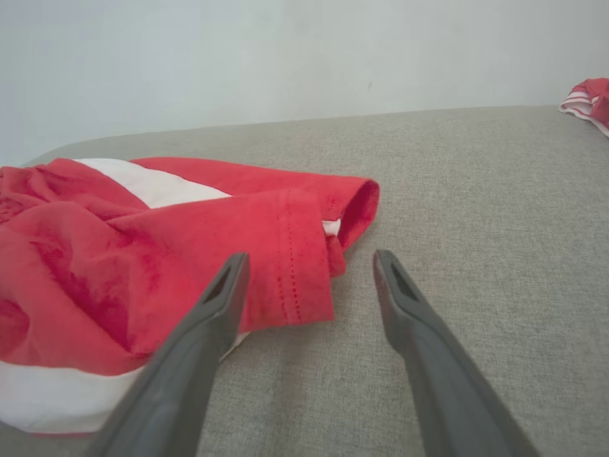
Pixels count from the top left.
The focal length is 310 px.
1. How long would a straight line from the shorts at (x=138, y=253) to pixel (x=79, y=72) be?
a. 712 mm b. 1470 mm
a
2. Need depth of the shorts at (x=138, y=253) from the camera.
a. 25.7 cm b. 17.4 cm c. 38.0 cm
b
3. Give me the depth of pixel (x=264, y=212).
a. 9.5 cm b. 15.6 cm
b
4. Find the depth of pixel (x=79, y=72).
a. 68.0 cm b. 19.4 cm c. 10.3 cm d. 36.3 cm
a
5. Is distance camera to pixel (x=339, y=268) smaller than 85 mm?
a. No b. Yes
a
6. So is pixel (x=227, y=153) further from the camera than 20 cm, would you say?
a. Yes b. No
a
